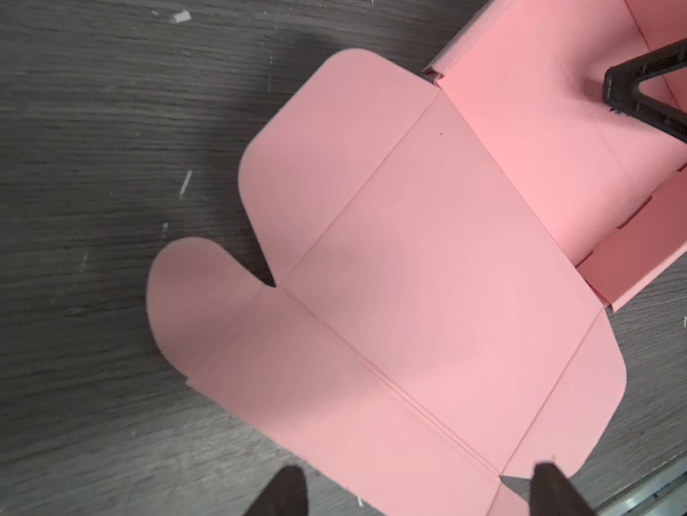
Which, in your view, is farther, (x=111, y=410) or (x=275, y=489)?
(x=111, y=410)

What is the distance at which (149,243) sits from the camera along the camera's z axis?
0.162 m

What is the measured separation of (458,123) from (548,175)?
0.075 m

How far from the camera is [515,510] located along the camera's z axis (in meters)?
0.188

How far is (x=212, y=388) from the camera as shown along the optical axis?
0.150 meters

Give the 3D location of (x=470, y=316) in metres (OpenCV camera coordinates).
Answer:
(0.058, 0.024, 0.177)

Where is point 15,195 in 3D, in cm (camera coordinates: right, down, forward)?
(-10.1, -1.9, 15.0)

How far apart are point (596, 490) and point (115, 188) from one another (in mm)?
308

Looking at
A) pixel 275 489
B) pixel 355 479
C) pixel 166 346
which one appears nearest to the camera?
pixel 275 489

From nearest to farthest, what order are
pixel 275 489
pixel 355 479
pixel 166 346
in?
pixel 275 489, pixel 166 346, pixel 355 479

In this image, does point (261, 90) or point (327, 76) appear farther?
point (261, 90)

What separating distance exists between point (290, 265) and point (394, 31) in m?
0.120

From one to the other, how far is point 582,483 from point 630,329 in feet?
0.338

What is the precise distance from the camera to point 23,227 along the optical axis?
15.0 cm

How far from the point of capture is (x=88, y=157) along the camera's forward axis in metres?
0.156

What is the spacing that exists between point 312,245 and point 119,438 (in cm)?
9.1

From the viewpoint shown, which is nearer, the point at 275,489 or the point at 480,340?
the point at 275,489

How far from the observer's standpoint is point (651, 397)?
0.270 metres

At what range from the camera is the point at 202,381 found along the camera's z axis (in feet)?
0.490

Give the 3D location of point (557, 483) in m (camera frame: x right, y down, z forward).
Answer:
(0.044, 0.043, 0.078)

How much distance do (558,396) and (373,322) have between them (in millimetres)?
109

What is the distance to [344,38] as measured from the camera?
18.7 cm

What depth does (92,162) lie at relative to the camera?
0.512ft
